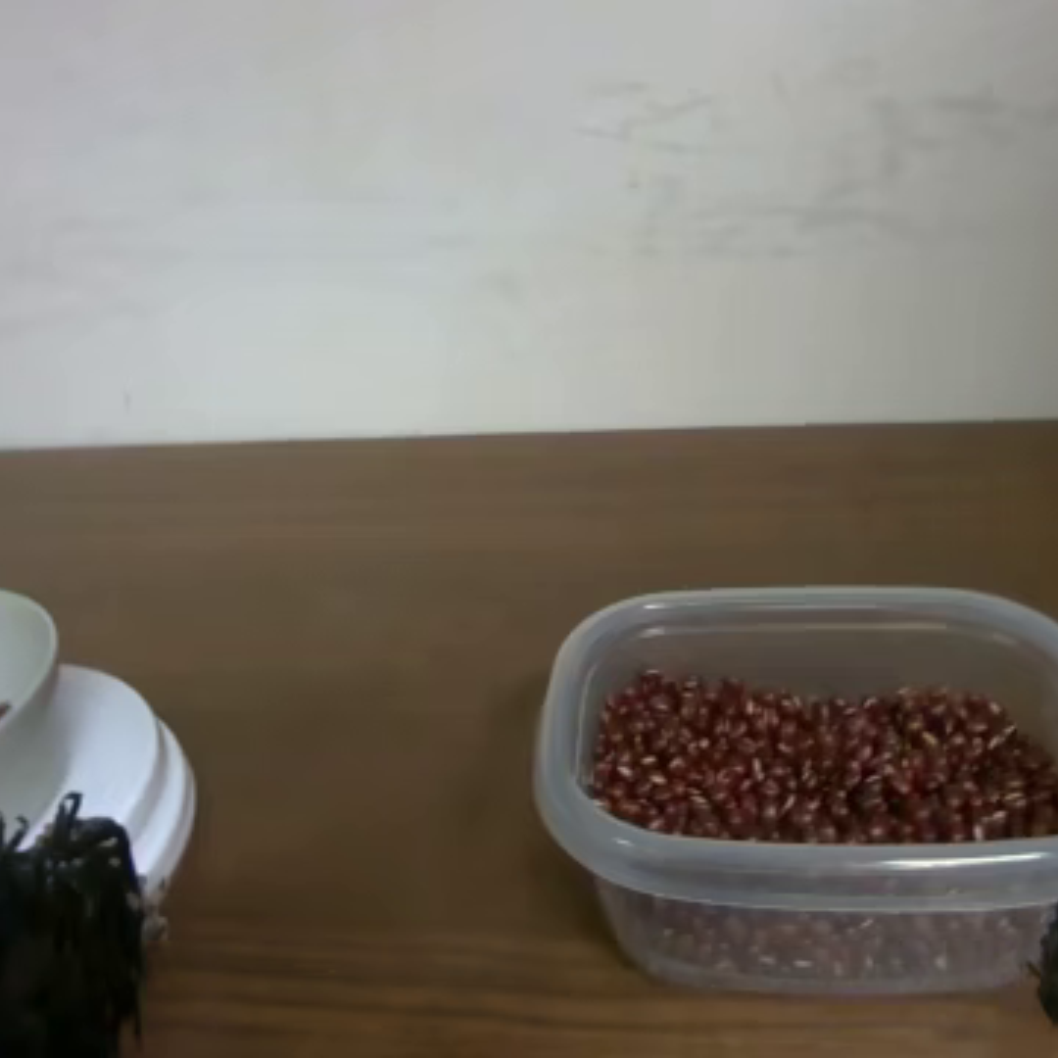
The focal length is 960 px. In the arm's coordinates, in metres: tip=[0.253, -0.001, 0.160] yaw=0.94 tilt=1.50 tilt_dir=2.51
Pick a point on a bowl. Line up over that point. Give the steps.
Bowl: pixel (836, 921)
Where the gripper would land: below the image
Error right in the image ≈ 0.050 m
Error up in the image ≈ 0.099 m
Image right, in the arm's axes = (cos(yaw), sin(yaw)) = (cos(0.94), sin(0.94)) = (0.590, 0.808)
Image up, in the arm's axes = (-sin(yaw), cos(yaw)) = (-0.808, 0.590)
Move = error right × image right + error up × image up = 0.050 × (0.590, 0.808) + 0.099 × (-0.808, 0.590) = (-0.050, 0.099) m
Goal = tip + move = (0.253, -0.001) + (-0.050, 0.099) = (0.203, 0.098) m
Length of the move = √((-0.050)² + 0.099²) = 0.111 m
Lined up already (within 0.02 m)? 0.111 ≥ 0.02, so no
